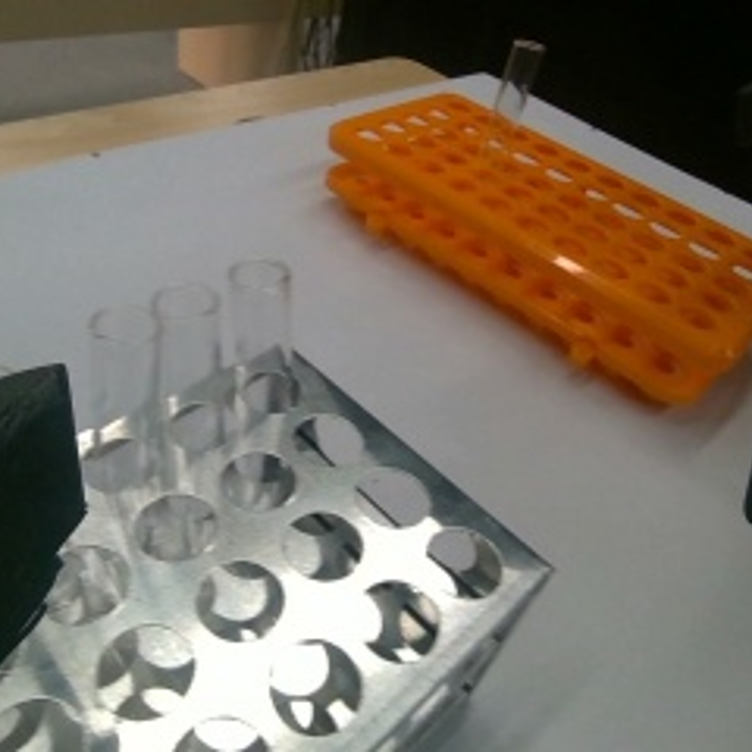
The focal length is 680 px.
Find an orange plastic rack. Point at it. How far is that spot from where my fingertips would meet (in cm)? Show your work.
Where the fingertips would meet: at (402, 387), depth ≈ 11.2 cm
Orange plastic rack: at (621, 274), depth ≈ 32.4 cm
Ahead = object depth - fingertip depth = 32.4 - 11.2 = 21.2 cm
Right of the fingertips ≈ 12.4 cm
Down from the fingertips ≈ -5.1 cm
Total distance = sqrt(ahead^2 + right^2 + down^2) = sqrt(21.2^2 + 12.4^2 + (-5.1)^2) = 25.1 cm
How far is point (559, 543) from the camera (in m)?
0.26
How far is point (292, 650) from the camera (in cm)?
13.9
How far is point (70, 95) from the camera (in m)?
1.95
